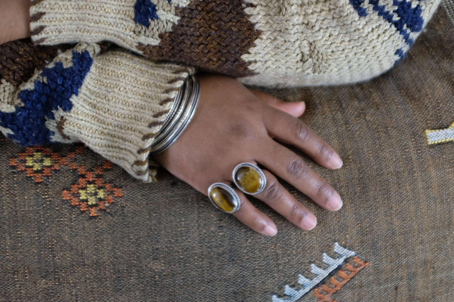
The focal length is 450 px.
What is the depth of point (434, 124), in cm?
40.3
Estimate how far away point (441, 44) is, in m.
0.42
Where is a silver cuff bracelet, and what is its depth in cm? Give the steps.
Position in the image: (178, 115)
Opposite edges: (155, 153), (197, 79)
Size in the image = √((197 − 155)² + (153 − 79)²) = 85 px
Physical size ≈ 7.6 cm
Depth = focal length × physical size / size in the image = 450 × 7.6 / 85 = 40.2 cm
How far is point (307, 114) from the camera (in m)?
0.42
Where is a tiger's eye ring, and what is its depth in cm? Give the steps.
Position in the image: (224, 197)
Opposite edges: (209, 185), (237, 209)
Size in the image = √((237 − 209)² + (209 − 185)²) = 37 px
Physical size ≈ 3.1 cm
Depth = focal length × physical size / size in the image = 450 × 3.1 / 37 = 37.7 cm
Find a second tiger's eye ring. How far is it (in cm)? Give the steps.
Position in the image: (249, 178)
Opposite edges: (234, 167), (264, 188)
Size in the image = √((264 − 234)² + (188 − 167)²) = 37 px
Physical size ≈ 3.0 cm
Depth = focal length × physical size / size in the image = 450 × 3.0 / 37 = 36.5 cm
